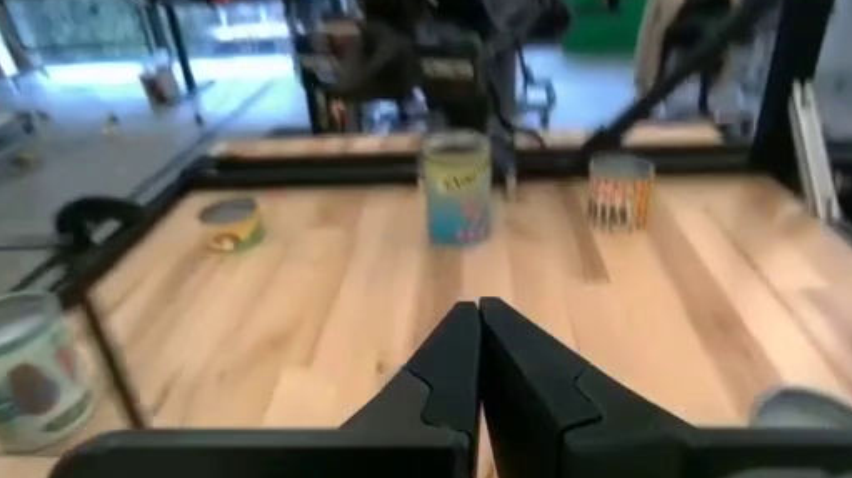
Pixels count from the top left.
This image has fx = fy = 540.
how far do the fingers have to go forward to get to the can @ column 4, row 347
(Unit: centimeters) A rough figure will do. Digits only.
18
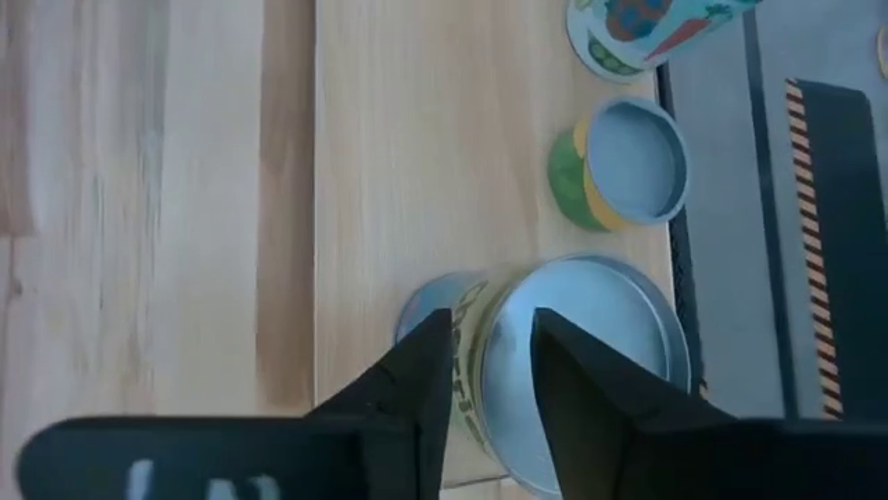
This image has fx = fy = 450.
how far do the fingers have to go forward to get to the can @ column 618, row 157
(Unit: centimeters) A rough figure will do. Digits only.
12
